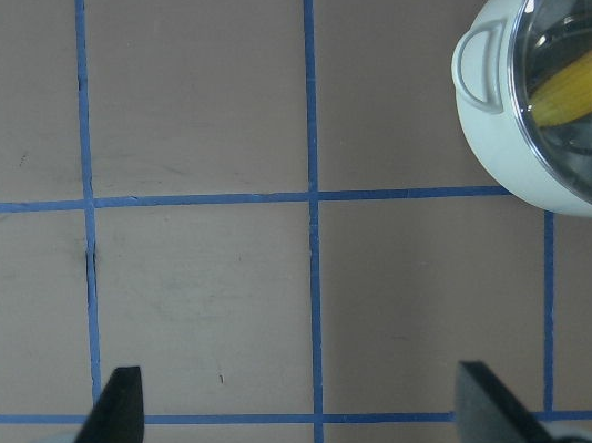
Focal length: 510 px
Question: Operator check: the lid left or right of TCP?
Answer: I'm going with right.

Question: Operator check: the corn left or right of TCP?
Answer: I'm going with right.

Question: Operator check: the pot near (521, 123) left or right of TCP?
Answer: I'm going with right.

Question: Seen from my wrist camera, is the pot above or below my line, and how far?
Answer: A correction of 3.4 in up.

